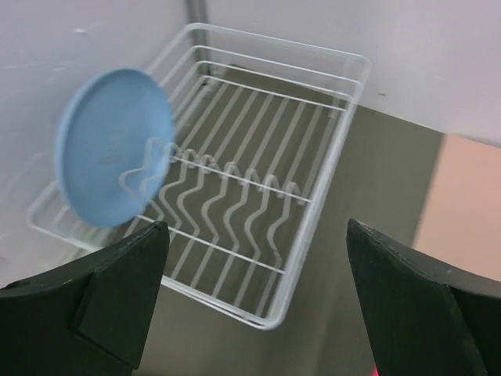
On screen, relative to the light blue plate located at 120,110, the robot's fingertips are lower.
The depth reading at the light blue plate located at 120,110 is 15 inches.
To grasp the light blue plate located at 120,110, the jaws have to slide left.
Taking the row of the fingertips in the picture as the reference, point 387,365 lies below it.
